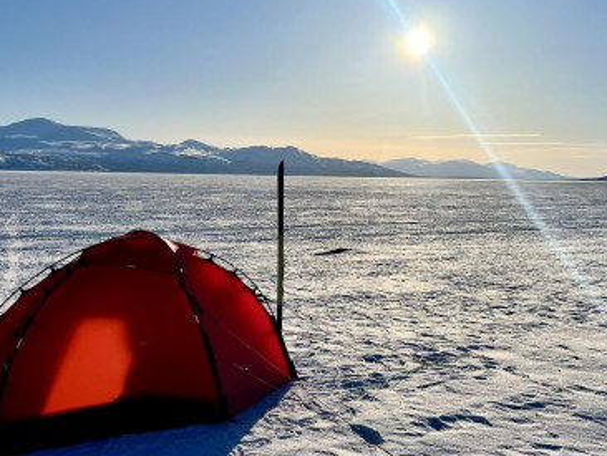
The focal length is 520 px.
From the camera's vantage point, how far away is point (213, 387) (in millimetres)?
6397

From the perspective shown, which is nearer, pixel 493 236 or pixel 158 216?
pixel 493 236

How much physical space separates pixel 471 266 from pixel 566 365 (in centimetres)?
915

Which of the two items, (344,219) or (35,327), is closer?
(35,327)

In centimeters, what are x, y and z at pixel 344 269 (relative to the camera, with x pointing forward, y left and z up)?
(1678, -125, -129)

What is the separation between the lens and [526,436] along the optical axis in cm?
631

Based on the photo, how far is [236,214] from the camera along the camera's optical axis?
33751mm

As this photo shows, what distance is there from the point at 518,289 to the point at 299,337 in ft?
24.1

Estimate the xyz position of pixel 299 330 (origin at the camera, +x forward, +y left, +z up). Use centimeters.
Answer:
(1027, 10, -197)

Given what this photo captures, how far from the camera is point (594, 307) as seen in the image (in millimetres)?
12616

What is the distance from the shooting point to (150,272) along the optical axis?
6.33 metres

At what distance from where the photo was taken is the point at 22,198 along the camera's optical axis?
4202cm

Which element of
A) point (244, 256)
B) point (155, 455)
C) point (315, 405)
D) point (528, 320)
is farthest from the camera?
point (244, 256)

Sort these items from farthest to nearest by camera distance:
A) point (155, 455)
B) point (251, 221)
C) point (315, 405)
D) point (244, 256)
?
point (251, 221) → point (244, 256) → point (315, 405) → point (155, 455)

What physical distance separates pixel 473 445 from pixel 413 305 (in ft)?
20.8

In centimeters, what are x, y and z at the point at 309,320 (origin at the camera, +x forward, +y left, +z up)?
(1099, -10, -190)

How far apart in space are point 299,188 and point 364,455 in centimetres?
7079

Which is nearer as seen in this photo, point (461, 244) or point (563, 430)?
point (563, 430)

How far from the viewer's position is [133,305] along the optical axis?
6164mm

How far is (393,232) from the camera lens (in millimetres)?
26791

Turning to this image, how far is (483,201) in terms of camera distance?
54.9 meters

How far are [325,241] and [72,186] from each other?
48.4 m

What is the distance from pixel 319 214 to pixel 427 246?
15.0m
